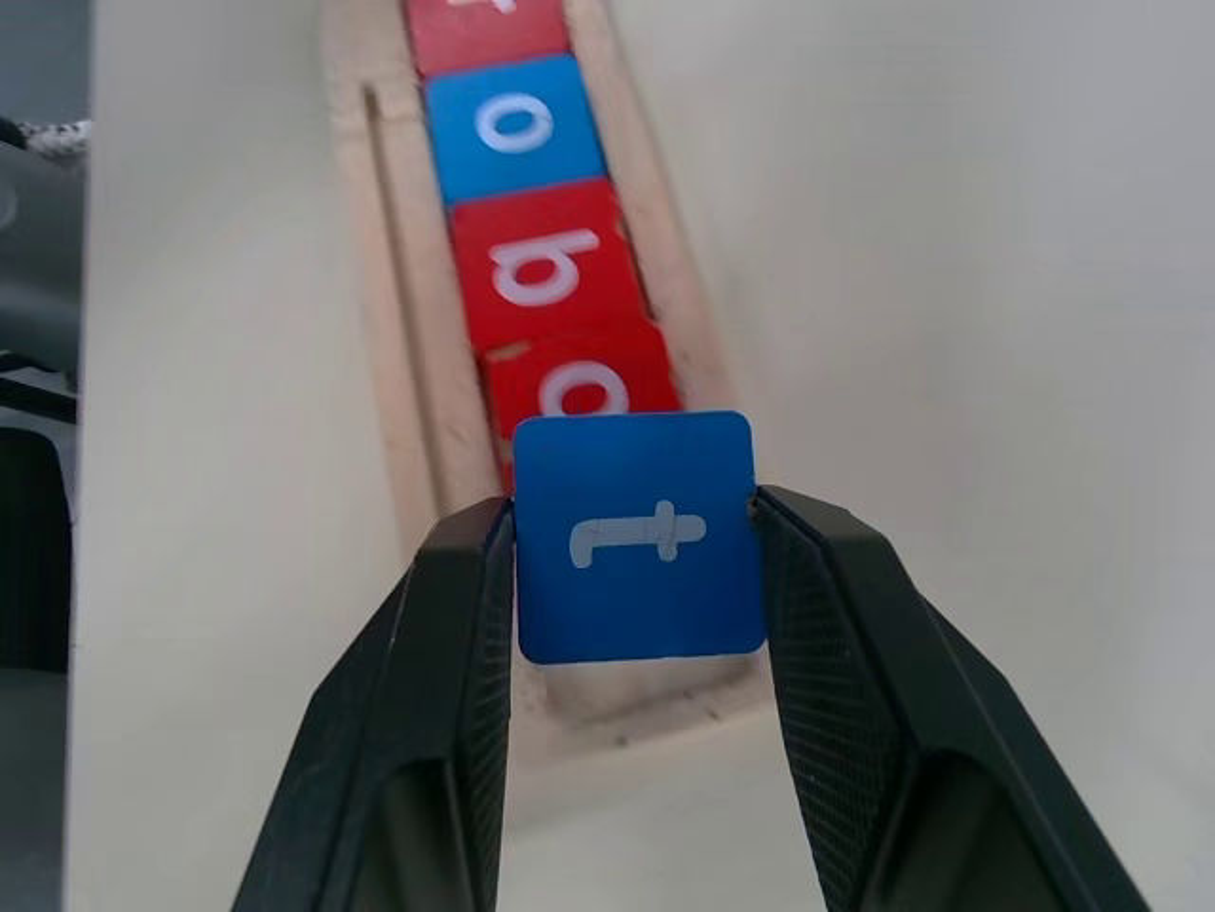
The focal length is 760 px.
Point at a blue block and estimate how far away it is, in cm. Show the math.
Location: (538, 141)
Edge pixels: (434, 143), (590, 112)
Span in pixels = sqrt((590 - 434)^2 + (143 - 112)^2) = 159 px
True span ≈ 3.1 cm
Distance = focal length * true span / span in pixels = 760 * 3.1 / 159 = 14.8 cm
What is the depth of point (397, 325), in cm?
14.6
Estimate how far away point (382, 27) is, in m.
0.175
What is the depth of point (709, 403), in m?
0.130
